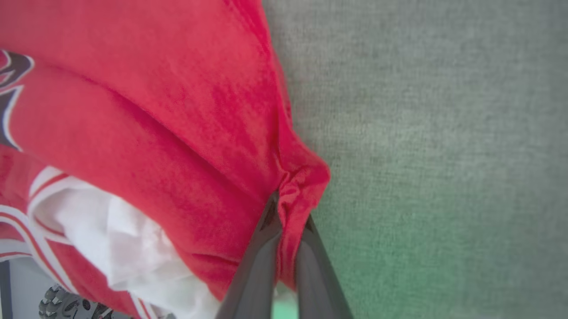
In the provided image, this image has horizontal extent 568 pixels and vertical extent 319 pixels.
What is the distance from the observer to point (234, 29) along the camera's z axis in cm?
9.1

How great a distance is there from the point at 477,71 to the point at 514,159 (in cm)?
3.7

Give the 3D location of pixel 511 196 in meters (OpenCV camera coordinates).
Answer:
(0.089, 0.015, 0.083)

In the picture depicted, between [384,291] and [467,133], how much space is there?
76 mm

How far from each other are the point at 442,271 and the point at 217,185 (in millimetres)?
103

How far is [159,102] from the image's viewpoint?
0.094 meters

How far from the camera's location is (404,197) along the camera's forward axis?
9.1 centimetres

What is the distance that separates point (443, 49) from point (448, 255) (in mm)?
83

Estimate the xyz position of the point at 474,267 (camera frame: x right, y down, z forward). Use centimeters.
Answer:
(7.9, 4.5, 8.8)

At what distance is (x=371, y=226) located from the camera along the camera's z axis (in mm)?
96

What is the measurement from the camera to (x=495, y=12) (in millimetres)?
78

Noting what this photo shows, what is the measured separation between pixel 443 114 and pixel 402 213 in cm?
4.3

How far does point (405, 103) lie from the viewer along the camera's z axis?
0.088 meters

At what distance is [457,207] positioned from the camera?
0.087 meters

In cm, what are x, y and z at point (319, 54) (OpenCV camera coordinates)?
(1.5, -4.4, 9.3)

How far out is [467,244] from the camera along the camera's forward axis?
0.289 ft

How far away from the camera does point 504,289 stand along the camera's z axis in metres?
0.087

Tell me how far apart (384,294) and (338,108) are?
0.283 feet
